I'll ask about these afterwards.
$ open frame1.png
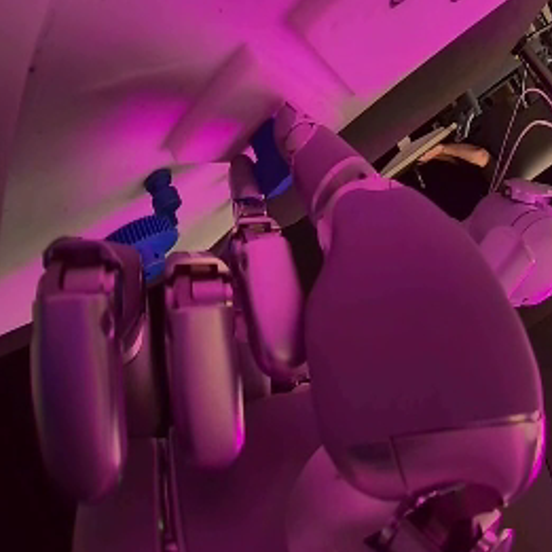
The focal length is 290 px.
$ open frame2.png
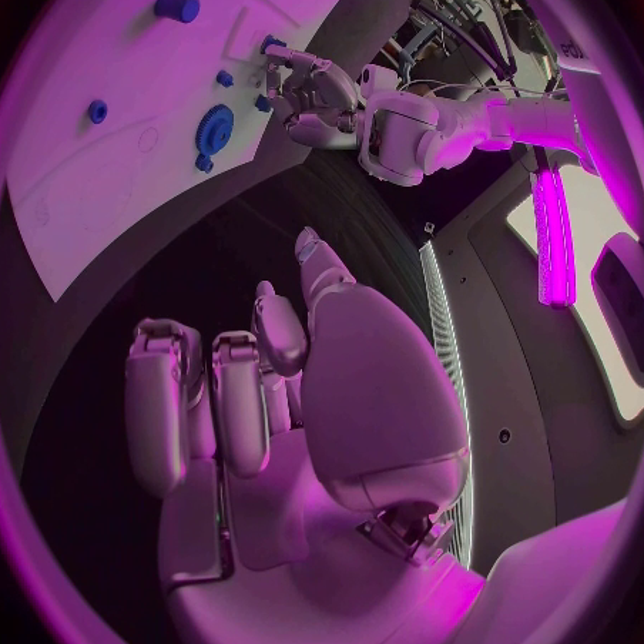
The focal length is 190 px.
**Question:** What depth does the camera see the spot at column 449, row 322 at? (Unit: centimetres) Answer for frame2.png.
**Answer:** about 162.0cm

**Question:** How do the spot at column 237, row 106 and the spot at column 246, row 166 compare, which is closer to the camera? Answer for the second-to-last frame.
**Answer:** the spot at column 237, row 106

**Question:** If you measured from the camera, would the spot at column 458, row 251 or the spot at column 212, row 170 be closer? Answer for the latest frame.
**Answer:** the spot at column 212, row 170

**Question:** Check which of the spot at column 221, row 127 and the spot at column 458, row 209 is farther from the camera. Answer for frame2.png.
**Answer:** the spot at column 458, row 209

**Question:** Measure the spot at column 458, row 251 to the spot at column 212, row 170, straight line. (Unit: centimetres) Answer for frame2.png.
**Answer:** about 259.9cm

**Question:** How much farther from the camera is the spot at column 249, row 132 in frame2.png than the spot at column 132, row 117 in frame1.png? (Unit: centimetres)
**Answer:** 17.5cm

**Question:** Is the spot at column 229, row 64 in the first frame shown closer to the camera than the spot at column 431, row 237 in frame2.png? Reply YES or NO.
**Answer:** YES

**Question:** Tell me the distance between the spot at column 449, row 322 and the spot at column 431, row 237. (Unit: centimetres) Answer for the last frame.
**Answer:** about 151.1cm

